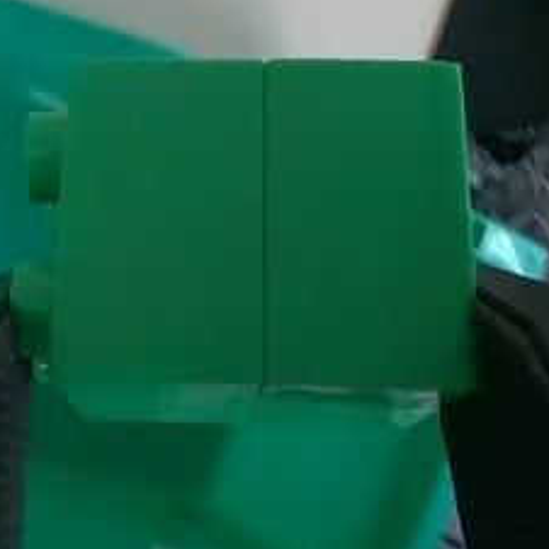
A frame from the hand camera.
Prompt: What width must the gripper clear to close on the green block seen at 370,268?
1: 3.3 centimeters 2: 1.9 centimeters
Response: 2

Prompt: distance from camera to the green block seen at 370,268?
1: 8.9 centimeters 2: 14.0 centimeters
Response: 1

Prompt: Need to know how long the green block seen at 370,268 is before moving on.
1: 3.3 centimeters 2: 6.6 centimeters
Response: 1

